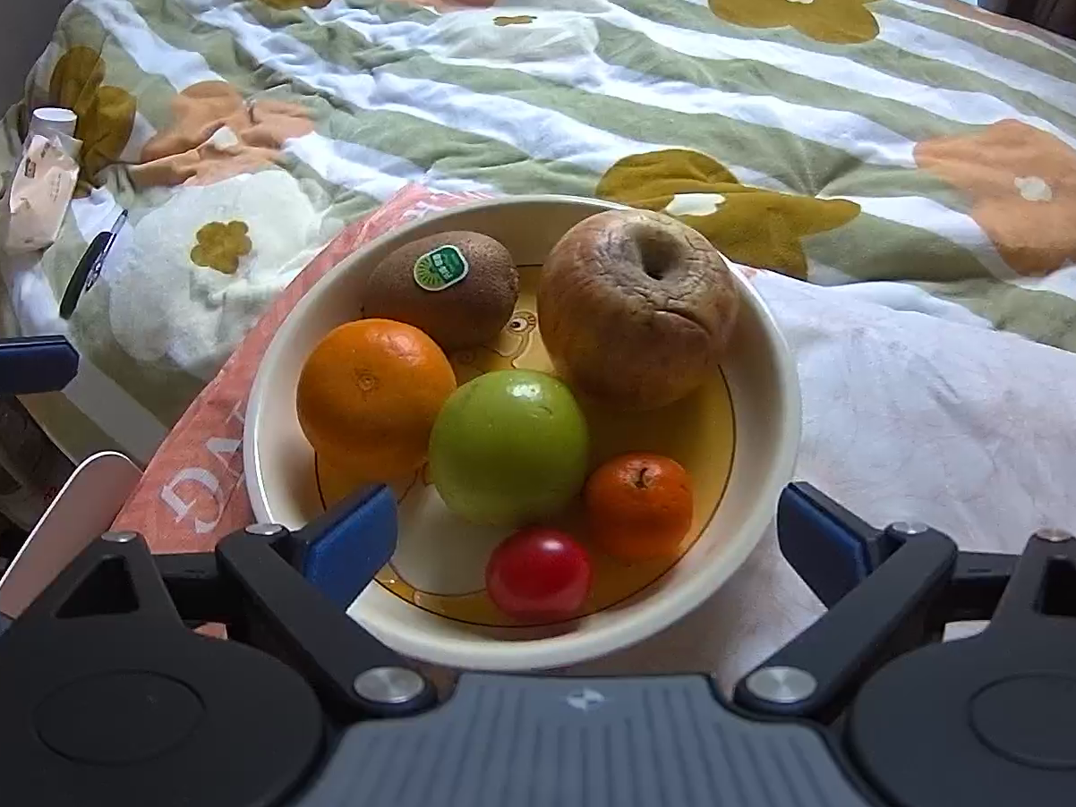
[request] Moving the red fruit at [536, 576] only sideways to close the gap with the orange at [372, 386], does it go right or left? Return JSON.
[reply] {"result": "left"}
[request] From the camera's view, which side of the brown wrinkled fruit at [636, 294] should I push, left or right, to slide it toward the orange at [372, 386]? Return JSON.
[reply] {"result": "right"}
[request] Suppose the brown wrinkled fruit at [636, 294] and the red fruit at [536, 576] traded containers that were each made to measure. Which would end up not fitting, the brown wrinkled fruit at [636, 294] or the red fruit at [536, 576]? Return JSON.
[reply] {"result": "the brown wrinkled fruit"}
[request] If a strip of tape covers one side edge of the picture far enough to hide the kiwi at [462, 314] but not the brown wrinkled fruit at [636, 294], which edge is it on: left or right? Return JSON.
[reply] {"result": "left"}
